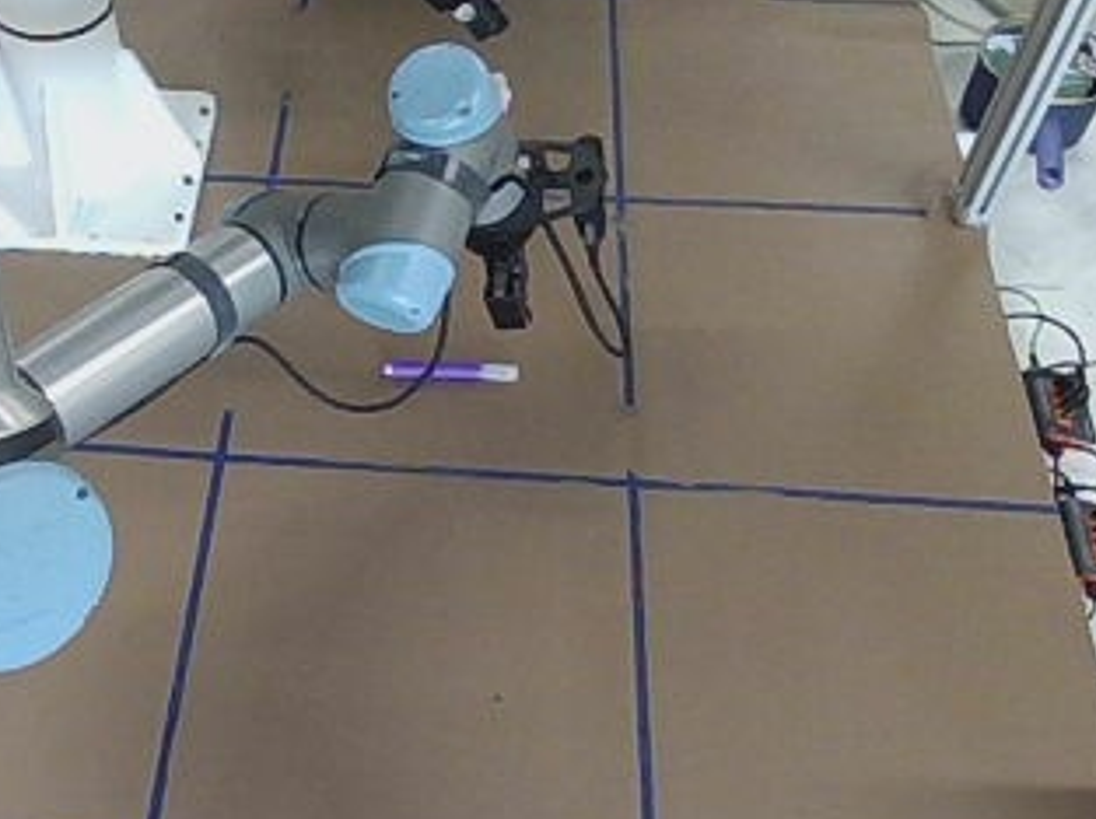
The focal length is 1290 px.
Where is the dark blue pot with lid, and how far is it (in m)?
(1073, 120), 1.642 m
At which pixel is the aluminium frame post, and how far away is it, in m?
(1087, 8), 1.206 m
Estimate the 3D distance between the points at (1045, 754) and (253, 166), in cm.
101.6
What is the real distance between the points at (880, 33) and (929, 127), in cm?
17.8
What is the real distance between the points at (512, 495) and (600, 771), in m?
0.285
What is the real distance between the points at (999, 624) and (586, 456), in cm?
39.8
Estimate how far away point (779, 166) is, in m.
1.503
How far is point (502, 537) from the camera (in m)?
1.201
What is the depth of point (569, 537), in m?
1.200
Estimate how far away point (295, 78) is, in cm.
158.5
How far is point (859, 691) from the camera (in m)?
1.115
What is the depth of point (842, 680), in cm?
112.0
